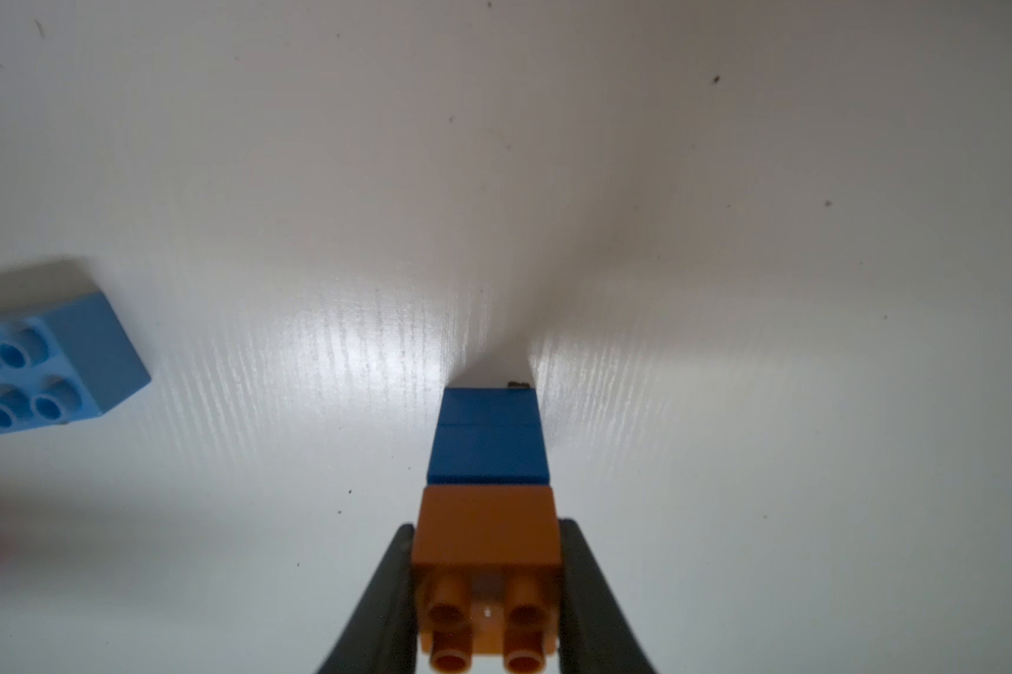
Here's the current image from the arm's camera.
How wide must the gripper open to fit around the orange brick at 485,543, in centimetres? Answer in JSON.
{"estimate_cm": 2.8}
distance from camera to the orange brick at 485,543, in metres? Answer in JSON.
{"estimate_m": 0.078}
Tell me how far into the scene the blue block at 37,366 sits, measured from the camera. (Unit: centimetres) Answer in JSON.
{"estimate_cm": 11.4}
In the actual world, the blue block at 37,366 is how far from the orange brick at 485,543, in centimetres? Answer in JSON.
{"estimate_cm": 13.6}
